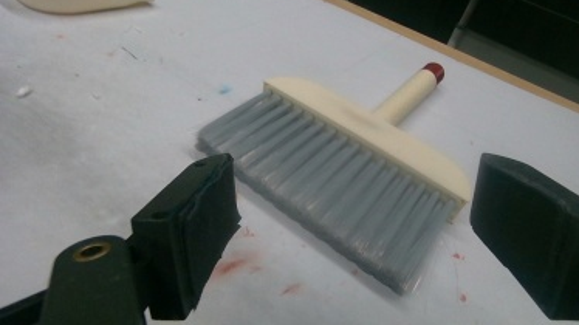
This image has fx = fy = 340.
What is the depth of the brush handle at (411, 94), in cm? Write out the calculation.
Physical span: about 2.1 cm
Edges: (402, 84), (419, 103)
Span in the image = sqrt((419 - 402)^2 + (103 - 84)^2) = 25 px
Distance from the camera = focal length * physical span / span in the image = 340 * 2.1 / 25 = 28.6 cm
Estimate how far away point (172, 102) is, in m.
0.235
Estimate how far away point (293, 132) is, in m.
0.218
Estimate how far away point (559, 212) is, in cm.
7.0
